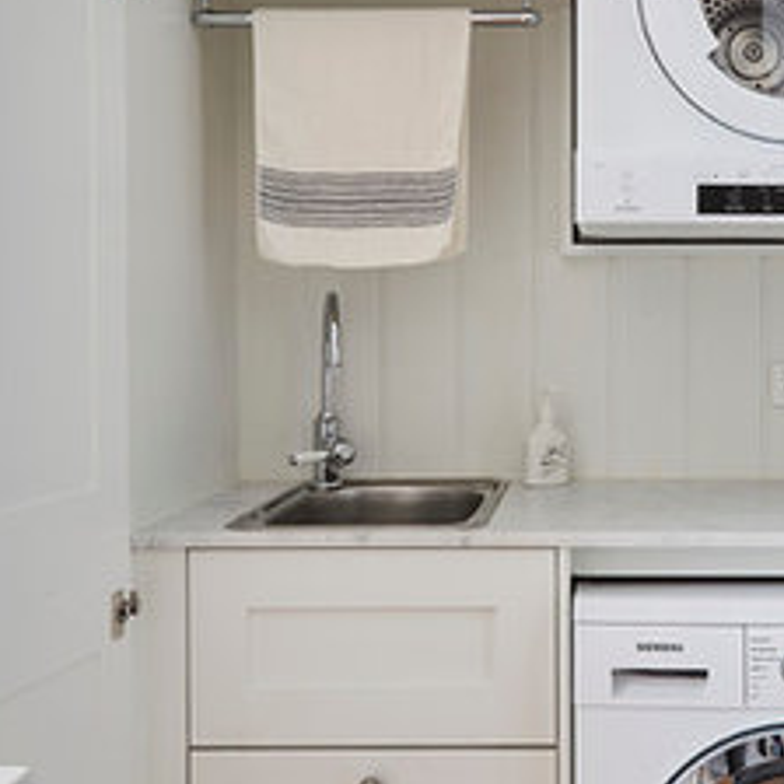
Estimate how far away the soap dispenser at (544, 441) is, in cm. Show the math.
Edge pixels: (548, 393), (548, 487)
True size ≈ 16.4 cm
Apparent size = 487 - 393 = 94 px
Focal length ≈ 1440 px
Depth = focal length * true size / apparent size = 1440 * 16.4 / 94 = 251.2 cm
